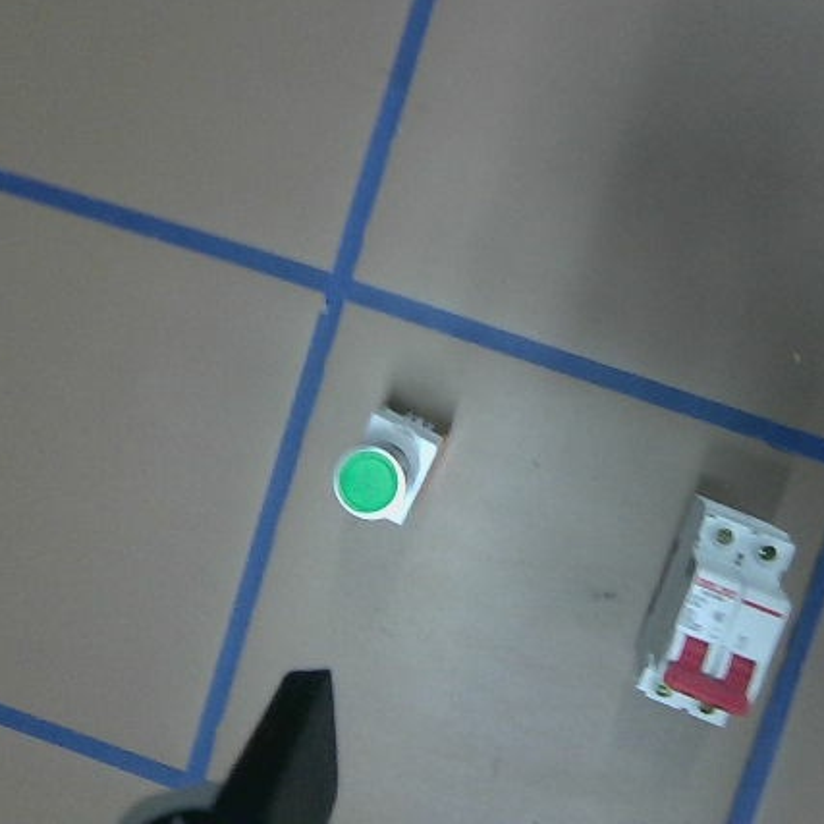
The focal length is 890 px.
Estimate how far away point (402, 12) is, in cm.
38.6
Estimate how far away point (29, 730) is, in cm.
41.6
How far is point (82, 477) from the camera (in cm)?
40.7
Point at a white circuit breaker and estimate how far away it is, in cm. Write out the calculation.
Position in the image: (718, 612)
Opposite edges: (679, 711), (756, 520)
Size in the image = √((756 − 679)² + (711 − 520)²) = 206 px
True size ≈ 7.8 cm
Distance = focal length × true size ÷ size in the image = 890 × 7.8 ÷ 206 = 33.7 cm
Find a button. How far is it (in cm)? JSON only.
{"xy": [375, 479], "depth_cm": 33.4}
